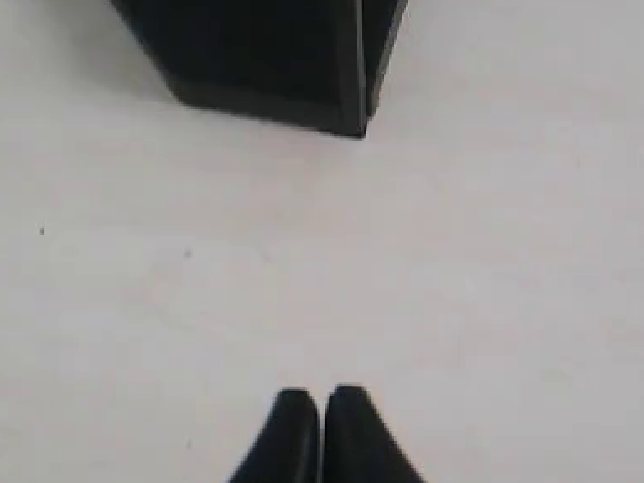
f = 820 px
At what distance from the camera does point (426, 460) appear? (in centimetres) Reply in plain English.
Roughly 35.4 centimeters.
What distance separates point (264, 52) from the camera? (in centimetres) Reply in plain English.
Its depth is about 44.6 centimeters.
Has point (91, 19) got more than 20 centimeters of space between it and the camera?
Yep
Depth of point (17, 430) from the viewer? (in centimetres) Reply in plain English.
Somewhere near 37.7 centimeters.
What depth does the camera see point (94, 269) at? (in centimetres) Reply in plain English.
The camera is 41.1 centimeters from point (94, 269).
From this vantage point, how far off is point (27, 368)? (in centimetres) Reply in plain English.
Close to 39.0 centimeters.
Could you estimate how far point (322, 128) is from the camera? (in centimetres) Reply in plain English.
That's 43.4 centimeters.
